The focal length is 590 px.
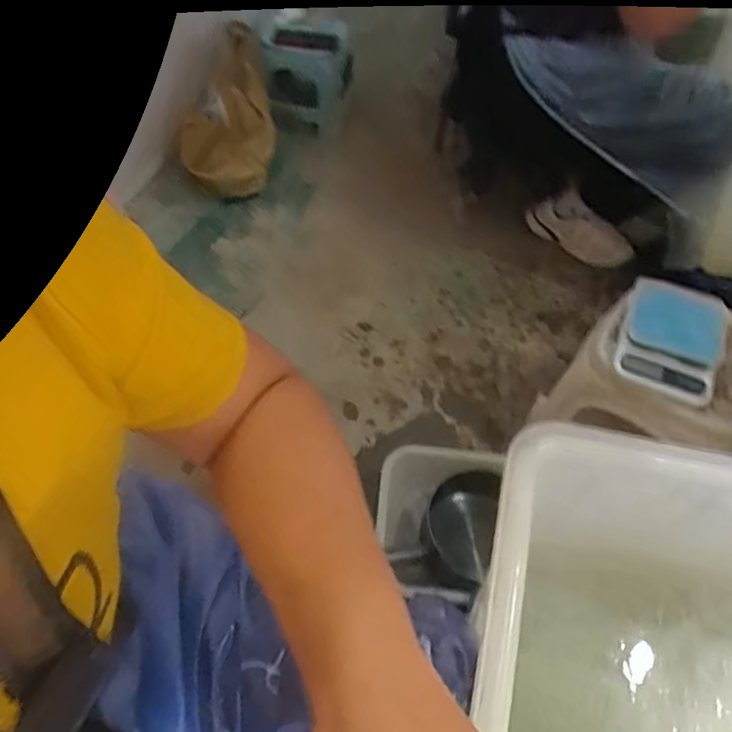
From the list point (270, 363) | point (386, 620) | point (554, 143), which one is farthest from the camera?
point (554, 143)

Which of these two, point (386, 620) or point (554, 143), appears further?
point (554, 143)

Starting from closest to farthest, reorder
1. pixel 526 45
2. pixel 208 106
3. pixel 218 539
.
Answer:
pixel 218 539
pixel 526 45
pixel 208 106

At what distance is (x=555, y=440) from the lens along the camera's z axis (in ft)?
1.61

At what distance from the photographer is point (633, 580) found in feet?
2.02

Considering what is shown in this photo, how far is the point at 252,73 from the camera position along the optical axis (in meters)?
1.12

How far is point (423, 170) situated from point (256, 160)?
359 mm

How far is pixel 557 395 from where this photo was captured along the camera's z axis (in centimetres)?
77.9

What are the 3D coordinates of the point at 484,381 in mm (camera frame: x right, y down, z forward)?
(192, 25, 956)

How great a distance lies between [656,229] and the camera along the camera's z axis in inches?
31.34

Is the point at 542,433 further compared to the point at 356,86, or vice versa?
the point at 356,86

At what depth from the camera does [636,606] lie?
62.8cm

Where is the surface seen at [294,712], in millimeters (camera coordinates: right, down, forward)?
(-48, 233, 397)

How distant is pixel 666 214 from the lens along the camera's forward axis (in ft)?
2.43

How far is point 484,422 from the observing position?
3.033ft

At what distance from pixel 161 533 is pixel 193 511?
0.101 feet

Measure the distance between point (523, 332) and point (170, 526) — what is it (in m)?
0.66

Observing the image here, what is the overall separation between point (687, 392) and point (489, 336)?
340 millimetres

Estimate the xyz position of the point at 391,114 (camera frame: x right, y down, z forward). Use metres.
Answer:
(0.059, -0.584, 1.373)

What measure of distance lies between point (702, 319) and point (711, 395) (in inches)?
3.72

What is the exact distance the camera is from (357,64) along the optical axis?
144.4 cm

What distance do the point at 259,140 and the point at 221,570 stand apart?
98.2 cm

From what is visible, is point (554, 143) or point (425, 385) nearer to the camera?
point (554, 143)
